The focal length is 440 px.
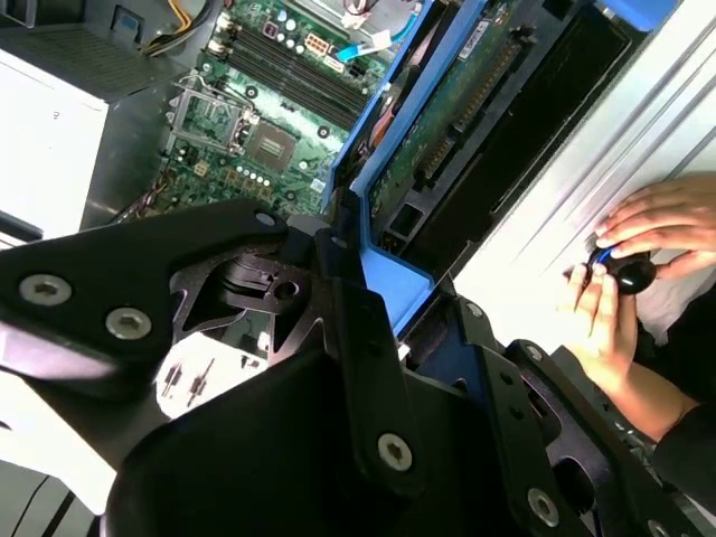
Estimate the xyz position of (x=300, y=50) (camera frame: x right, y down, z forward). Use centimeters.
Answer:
(-4.8, -18.5, 37.8)

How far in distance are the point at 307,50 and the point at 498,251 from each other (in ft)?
0.97

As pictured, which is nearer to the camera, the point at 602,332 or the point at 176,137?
the point at 176,137

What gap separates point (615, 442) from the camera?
0.332ft

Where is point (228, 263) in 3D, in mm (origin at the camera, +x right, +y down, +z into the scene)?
(-29, -1, 100)

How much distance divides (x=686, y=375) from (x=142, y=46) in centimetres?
90.5

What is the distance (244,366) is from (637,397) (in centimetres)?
54.1

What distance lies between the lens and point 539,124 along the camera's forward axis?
11.7 cm

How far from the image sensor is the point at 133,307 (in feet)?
0.23

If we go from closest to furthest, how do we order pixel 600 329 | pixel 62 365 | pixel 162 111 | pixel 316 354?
pixel 62 365
pixel 316 354
pixel 162 111
pixel 600 329

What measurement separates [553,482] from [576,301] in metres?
0.48

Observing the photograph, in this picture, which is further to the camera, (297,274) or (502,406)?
(297,274)

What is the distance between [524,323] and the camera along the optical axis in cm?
55.8

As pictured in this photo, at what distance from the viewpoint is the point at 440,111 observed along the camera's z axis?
13.0cm

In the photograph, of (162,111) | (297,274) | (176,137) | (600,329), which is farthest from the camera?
(600,329)

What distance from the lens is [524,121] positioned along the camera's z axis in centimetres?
11.7

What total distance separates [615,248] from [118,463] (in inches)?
19.94

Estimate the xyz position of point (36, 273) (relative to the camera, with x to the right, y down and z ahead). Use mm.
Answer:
(-49, 1, 66)

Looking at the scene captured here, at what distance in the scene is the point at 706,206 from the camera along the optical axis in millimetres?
420

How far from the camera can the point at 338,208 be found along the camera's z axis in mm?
144

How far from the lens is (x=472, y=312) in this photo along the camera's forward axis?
12.9 centimetres

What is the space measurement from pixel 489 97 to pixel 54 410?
0.12 m
